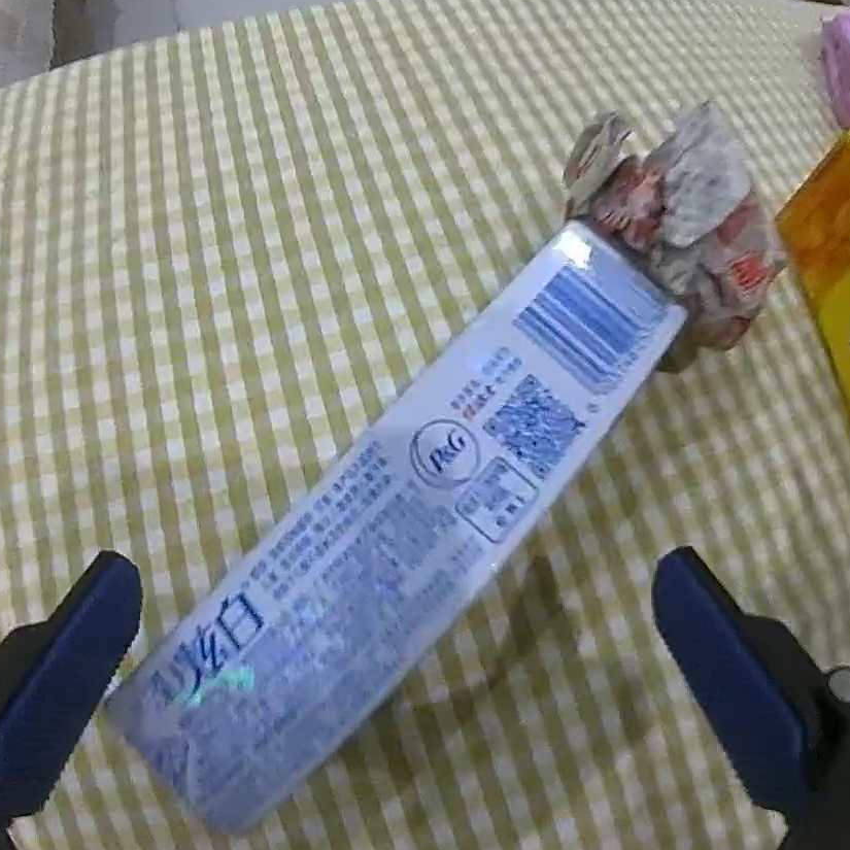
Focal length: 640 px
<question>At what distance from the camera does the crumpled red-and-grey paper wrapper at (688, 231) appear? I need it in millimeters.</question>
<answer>126 millimeters.</answer>
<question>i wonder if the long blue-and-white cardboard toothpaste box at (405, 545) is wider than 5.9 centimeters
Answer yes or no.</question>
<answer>No.</answer>
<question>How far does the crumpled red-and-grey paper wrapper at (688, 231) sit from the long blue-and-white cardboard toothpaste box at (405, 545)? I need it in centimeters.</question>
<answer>8.9 centimeters.</answer>
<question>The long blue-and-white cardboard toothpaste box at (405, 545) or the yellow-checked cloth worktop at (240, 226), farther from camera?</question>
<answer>The yellow-checked cloth worktop.</answer>
